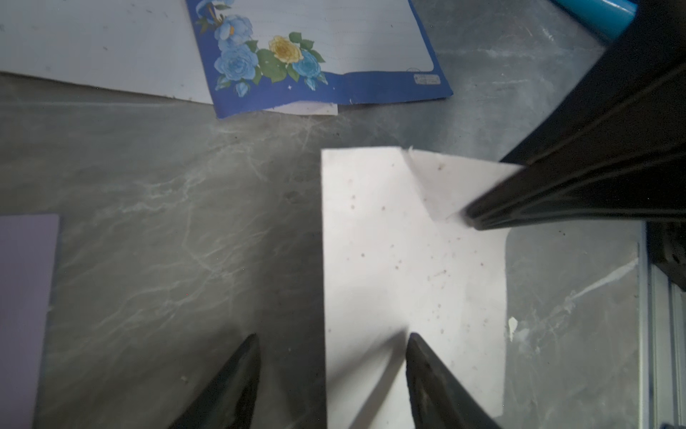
gripper to the blue floral sheet seen at column 261, row 73 move?? left right up down fwd back
Answer in millimeters. Leave out the unit. Use signs: + is right and down and forward. -42, -91, 90
